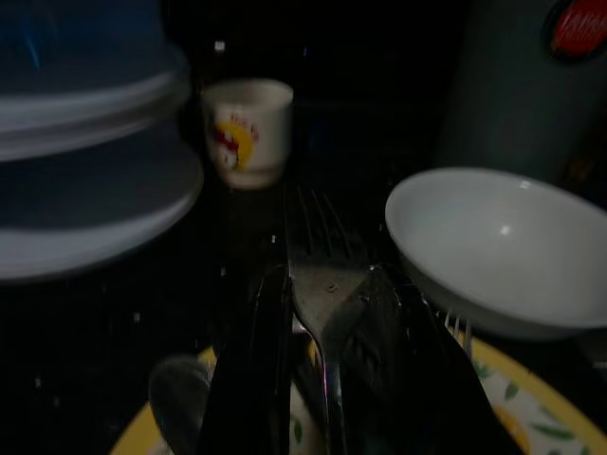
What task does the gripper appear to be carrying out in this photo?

Moving a fork

For point x=19, y=243 and point x=181, y=172, which is farther from the camera?

point x=181, y=172

Quick one: point x=485, y=307 nearer the lens than point x=113, y=219? Yes or no?

yes

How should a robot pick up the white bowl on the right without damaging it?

Grip the rim gently, keeping it level

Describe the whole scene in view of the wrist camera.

A dimly lit dark surface holds stacked pale dishes on the left, a small white cup with a colourful picture at the back, and a white bowl on the right. In front is a patterned plate with a yellow rim, with a spoon near it. The dark gripper is at the bottom centre, with a metal fork between its fingers.

Depth estimate for point x=572, y=208, please.

270 mm

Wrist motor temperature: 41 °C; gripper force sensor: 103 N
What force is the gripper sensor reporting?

The gripper force sensor is reporting 103 N.

Pick the farther one: point x=174, y=212 or the fork @ x=317, y=313.

point x=174, y=212

